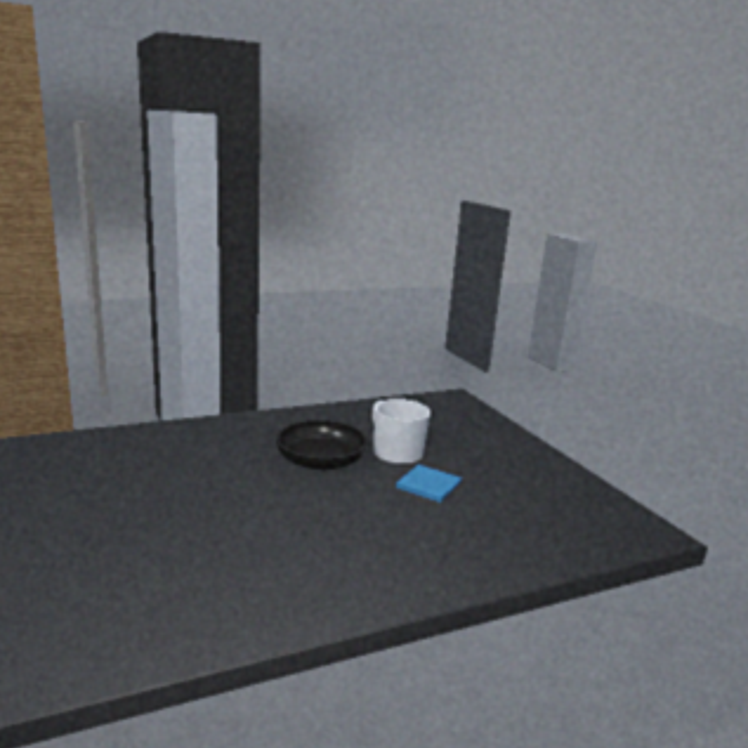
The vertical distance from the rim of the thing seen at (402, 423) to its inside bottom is 6.7 cm.
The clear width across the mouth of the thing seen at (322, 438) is 12.9 cm.
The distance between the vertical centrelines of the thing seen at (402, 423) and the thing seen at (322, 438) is 12.1 cm.
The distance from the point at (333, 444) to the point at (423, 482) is 17.3 cm.
